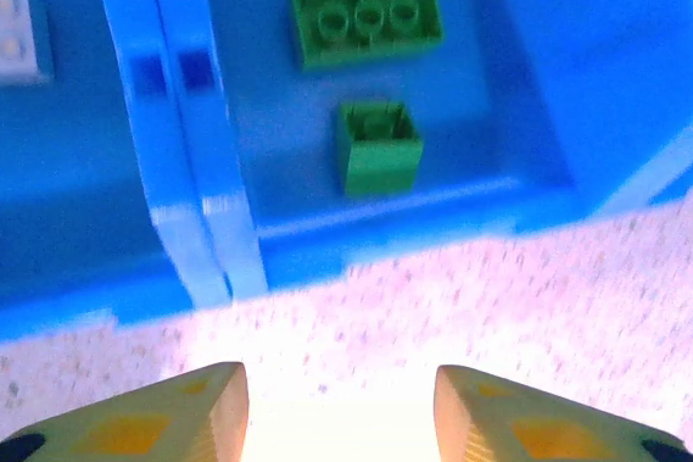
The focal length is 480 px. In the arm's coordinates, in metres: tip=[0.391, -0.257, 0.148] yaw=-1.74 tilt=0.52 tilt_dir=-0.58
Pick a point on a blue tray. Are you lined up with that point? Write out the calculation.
Blue tray: at (54, 240)
Spot straight below the gripper: (278, 288)
Error right in the image ≈ -0.096 m
Error up in the image ≈ 0.024 m
Image right, in the arm's axes = (cos(yaw), sin(yaw)) = (cos(-1.74), sin(-1.74)) = (-0.168, -0.986)
Image up, in the arm's axes = (-sin(yaw), cos(yaw)) = (0.986, -0.168)
Move = error right · image right + error up · image up = -0.096 · (-0.168, -0.986) + 0.024 · (0.986, -0.168) = (0.040, 0.091) m
Goal = tip + move = (0.391, -0.257) + (0.040, 0.091) = (0.431, -0.166) m
Length of the move = √(0.040² + 0.091²) = 0.099 m
Lined up (within 0.02 m)? 0.099 ≥ 0.02, so no
